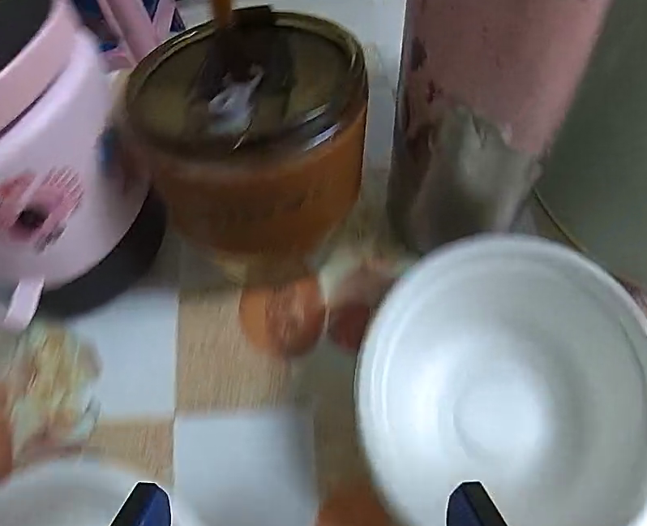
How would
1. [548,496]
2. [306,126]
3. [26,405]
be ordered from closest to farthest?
[306,126] < [548,496] < [26,405]

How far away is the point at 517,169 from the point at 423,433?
0.102 m

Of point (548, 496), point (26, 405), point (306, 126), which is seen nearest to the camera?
point (306, 126)

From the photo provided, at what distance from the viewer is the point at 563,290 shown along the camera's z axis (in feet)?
0.584

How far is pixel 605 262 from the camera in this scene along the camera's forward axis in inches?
8.52

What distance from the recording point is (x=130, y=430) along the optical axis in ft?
0.634

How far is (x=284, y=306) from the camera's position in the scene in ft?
0.729

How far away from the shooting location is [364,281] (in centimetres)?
22.8

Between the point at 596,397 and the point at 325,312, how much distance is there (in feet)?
0.398

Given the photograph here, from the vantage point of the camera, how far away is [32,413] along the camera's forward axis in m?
0.196

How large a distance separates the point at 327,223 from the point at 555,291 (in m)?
0.091

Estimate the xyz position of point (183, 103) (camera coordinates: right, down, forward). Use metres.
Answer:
(-0.040, -0.048, 0.138)

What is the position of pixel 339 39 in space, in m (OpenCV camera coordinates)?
(0.005, -0.071, 0.145)

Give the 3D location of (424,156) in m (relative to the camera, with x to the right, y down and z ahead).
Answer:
(0.036, -0.039, 0.174)

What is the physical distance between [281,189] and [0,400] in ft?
0.577

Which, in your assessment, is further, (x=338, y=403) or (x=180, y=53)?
(x=338, y=403)

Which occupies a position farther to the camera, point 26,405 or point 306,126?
point 26,405

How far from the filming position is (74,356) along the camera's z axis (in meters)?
0.211

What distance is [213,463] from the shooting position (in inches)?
7.34

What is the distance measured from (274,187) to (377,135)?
0.493 feet

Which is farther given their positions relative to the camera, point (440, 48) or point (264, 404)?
point (264, 404)

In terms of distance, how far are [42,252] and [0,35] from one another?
0.080 meters

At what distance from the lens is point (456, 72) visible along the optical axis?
5.37 inches
